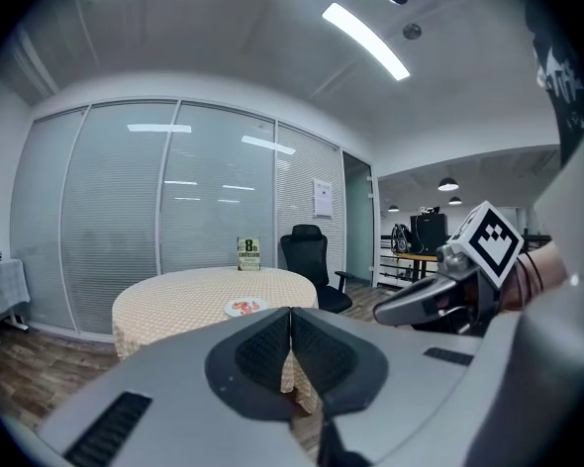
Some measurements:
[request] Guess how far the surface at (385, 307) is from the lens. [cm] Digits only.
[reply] 15.4
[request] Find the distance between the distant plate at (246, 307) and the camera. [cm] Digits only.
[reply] 48.4
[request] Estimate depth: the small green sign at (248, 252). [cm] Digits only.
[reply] 105.2
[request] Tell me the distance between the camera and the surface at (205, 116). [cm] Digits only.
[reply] 113.2
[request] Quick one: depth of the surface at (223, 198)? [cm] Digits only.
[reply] 125.5
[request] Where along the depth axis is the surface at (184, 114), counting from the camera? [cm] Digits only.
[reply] 102.0
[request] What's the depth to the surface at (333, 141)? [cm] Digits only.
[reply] 200.1
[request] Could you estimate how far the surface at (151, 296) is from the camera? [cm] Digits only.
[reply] 47.0
